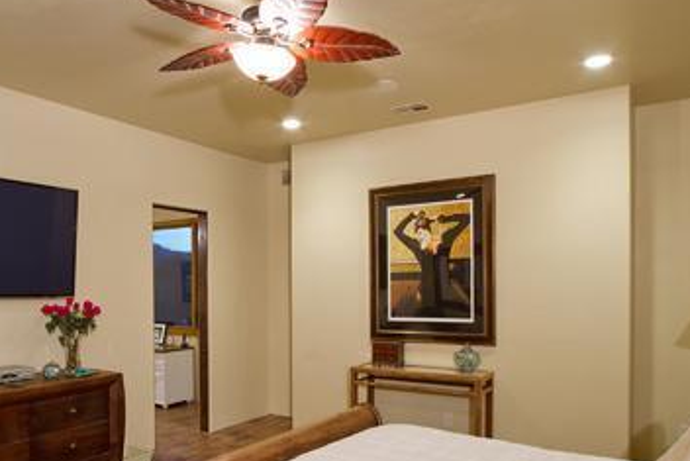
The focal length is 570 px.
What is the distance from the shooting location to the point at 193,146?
16.5 ft

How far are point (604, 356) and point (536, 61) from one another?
6.34 ft

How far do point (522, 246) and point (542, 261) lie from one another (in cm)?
17

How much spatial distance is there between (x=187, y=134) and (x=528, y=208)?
8.93ft

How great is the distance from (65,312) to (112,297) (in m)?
0.59

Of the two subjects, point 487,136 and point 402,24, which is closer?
point 402,24

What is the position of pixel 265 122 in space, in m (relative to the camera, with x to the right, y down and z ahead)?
(-0.63, -0.82, 4.46)

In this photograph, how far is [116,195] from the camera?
14.0 ft

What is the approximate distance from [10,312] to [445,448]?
9.19 ft

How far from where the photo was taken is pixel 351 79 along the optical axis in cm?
361

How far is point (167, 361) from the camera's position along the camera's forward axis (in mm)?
5984

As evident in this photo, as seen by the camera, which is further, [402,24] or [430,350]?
[430,350]

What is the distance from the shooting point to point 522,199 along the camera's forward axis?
4.24 m

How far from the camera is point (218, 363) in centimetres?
515

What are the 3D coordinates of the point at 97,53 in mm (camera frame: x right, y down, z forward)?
(-1347, -948, 3050)

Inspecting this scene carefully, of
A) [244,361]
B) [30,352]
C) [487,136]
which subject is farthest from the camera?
[244,361]

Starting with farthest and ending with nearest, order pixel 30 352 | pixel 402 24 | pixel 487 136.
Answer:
pixel 487 136 > pixel 30 352 > pixel 402 24

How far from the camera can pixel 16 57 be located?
3.06 meters

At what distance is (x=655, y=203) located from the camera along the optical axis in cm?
430

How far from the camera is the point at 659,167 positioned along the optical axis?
4.32m

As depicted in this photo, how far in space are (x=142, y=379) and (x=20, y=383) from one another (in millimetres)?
1293

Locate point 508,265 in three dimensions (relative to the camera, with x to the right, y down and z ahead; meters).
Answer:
(1.16, 0.27, 4.26)

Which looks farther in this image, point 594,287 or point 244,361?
point 244,361
